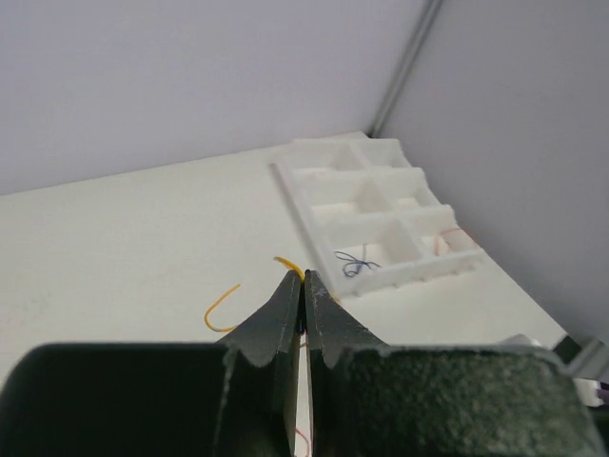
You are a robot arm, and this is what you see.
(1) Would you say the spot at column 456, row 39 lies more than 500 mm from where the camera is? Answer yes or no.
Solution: yes
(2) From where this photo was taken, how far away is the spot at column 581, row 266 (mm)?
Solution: 754 mm
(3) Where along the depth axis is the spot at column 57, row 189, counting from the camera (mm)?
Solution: 660 mm
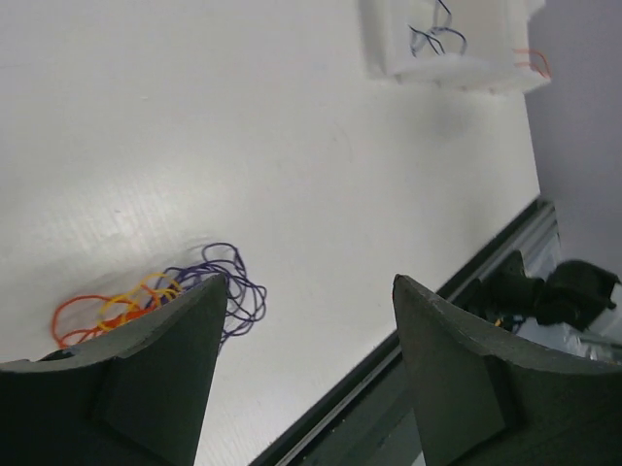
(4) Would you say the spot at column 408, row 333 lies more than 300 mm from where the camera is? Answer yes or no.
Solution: no
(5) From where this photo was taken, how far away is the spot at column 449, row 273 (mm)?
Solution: 530 mm
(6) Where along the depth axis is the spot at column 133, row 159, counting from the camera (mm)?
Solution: 267 mm
